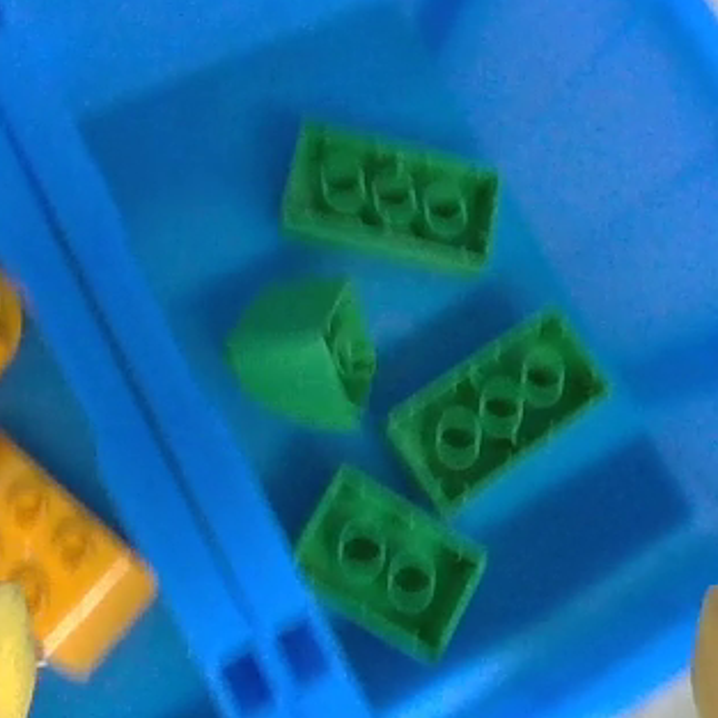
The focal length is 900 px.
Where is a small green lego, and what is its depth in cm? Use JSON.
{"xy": [301, 354], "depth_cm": 24.4}
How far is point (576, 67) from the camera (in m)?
0.244
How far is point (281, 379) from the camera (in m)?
0.256
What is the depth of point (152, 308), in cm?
16.5
